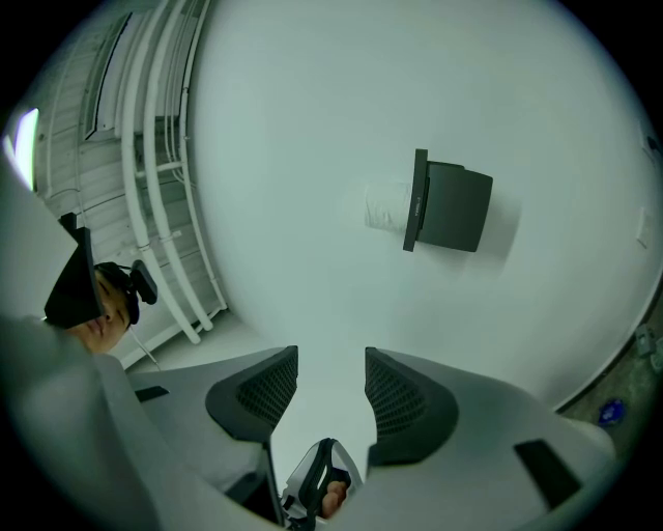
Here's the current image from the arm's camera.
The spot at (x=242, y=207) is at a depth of 0.654 meters.
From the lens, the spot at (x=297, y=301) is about 0.683 meters away.
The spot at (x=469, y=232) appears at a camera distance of 0.205 meters.
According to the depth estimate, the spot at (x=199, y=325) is 1.092 meters from the camera.
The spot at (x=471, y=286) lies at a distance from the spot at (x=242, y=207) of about 0.892 meters.
